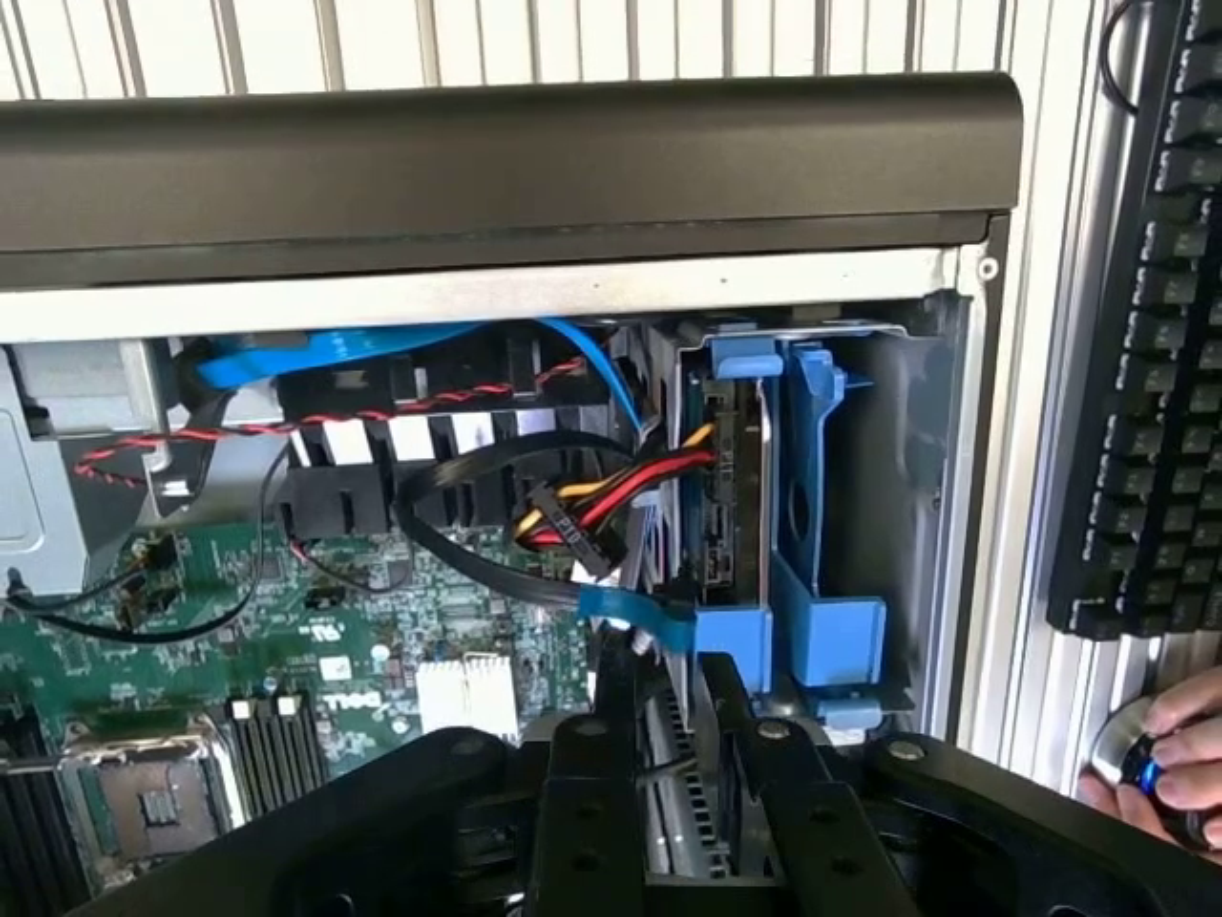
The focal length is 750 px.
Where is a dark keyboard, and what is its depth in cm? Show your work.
Position in the image: (1138, 549)
Endpoints: (1135, 125), (1135, 635)
Size in the image = 635 - 125 = 510 px
Real size ~ 24.2 cm
Depth = focal length * real size / size in the image = 750 * 24.2 / 510 = 35.6 cm
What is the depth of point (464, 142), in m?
0.157
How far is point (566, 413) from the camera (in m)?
0.247
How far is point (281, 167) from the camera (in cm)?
15.6
